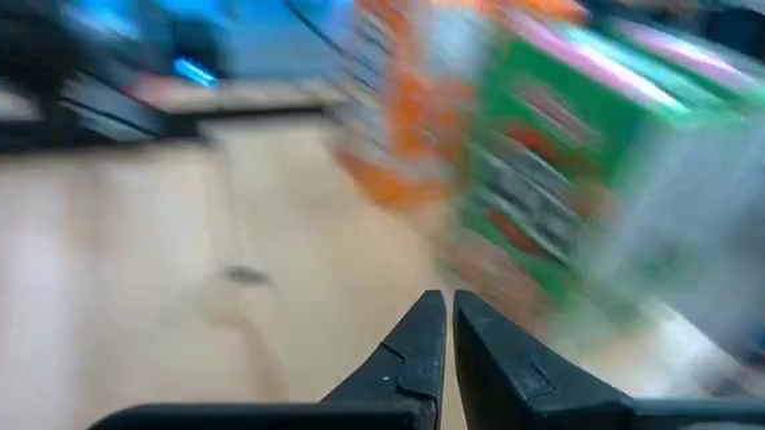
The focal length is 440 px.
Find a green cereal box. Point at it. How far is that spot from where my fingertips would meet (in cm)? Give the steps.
Where the fingertips would meet: pixel (458, 312), depth ≈ 10.9 cm
Green cereal box: pixel (581, 195), depth ≈ 14.0 cm
Ahead = object depth - fingertip depth = 14.0 - 10.9 = 3.1 cm
Right of the fingertips ≈ 4.3 cm
Down from the fingertips ≈ -3.2 cm
Total distance = √(ahead² + right² + down²) = √(3.1² + 4.3² + (-3.2)²) = 6.2 cm
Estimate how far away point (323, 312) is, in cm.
19.6
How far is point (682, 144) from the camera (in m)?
0.128
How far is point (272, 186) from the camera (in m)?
0.262
